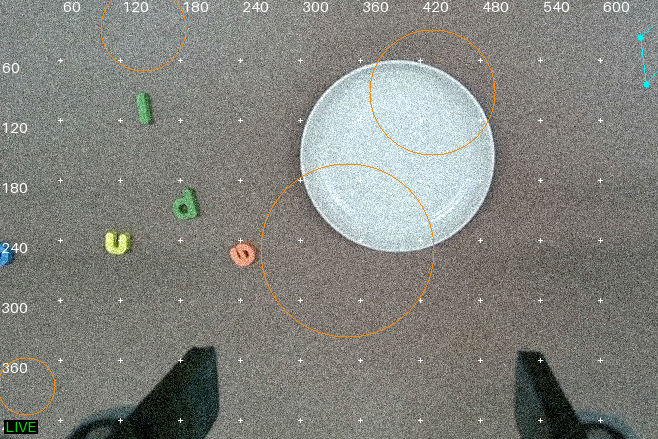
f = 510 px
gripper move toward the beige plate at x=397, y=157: 7 millimeters to the right, then 37 millimeters up, then 382 millimeters forward
